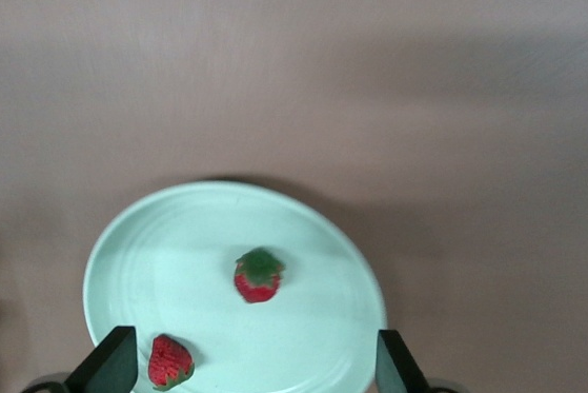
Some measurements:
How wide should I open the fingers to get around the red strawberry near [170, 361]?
~2.8 centimetres.
